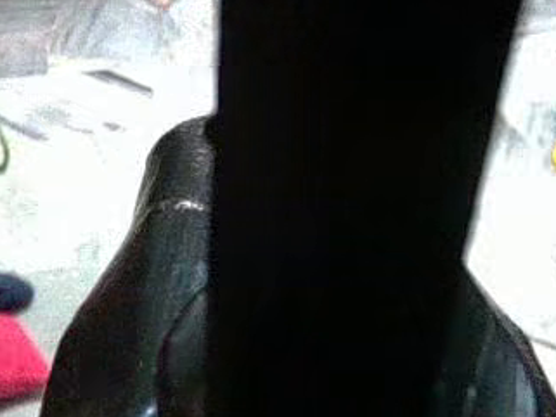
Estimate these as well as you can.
> Q: distance between the surface at (x=310, y=14) and the surface at (x=281, y=111)?
0.8 cm.
> Checking: how far is the surface at (x=317, y=9) from my camera right now?
5.4 cm.
> Work out how far the surface at (x=317, y=9) is from the surface at (x=288, y=198).
1.5 cm.
> Given 3 cm, is the surface at (x=281, y=111) nearer the camera than that? True or false?
False.
> Report the depth value at the surface at (x=433, y=234).
6.0 cm.
> The surface at (x=288, y=198) is less than 10 cm from camera, true? True or false?
True.
